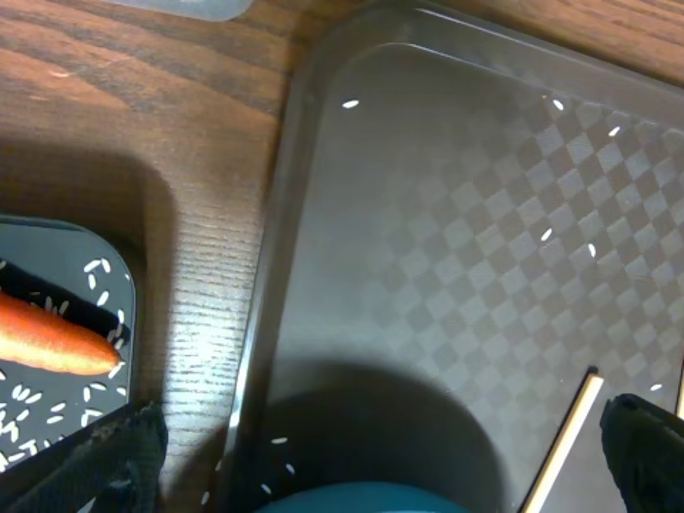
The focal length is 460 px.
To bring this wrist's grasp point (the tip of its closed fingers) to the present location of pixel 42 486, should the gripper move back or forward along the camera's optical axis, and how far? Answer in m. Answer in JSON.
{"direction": "back", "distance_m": 0.029}

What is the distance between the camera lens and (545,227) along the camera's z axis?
224 mm

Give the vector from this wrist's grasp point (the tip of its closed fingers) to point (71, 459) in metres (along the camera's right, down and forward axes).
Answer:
(-0.048, -0.004, -0.022)

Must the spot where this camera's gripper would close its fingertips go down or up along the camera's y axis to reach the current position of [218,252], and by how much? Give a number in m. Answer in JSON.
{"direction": "up", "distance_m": 0.035}

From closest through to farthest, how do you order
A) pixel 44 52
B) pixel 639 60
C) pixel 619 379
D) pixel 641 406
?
pixel 641 406 → pixel 44 52 → pixel 639 60 → pixel 619 379

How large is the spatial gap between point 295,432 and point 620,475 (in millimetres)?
166

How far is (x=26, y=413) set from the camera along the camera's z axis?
0.683 feet

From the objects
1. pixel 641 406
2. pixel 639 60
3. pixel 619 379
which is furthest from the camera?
pixel 619 379

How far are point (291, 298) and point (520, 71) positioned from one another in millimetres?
149

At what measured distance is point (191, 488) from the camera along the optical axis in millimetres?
228

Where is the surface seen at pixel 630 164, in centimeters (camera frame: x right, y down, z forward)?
(14.8, -4.7, 22.4)

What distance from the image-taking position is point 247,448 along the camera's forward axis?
222 mm

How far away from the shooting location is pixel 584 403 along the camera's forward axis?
242mm

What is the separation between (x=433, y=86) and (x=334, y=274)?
0.316 feet

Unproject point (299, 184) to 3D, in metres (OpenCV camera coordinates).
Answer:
(-0.018, -0.032, 0.206)

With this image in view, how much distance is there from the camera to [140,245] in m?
0.205

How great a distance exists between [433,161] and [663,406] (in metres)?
0.200

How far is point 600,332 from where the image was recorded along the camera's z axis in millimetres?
238

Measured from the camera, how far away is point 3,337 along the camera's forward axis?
0.185 meters

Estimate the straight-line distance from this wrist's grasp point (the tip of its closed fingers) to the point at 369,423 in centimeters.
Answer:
14.5

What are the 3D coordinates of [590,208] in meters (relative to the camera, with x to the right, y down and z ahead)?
(0.127, -0.024, 0.225)

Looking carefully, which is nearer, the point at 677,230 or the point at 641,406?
the point at 641,406

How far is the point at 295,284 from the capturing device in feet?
0.700

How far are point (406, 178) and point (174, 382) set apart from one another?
0.462 feet

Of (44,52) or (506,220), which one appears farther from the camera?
(506,220)

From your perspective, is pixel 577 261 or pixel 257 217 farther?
pixel 577 261

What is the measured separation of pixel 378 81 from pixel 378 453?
0.590ft
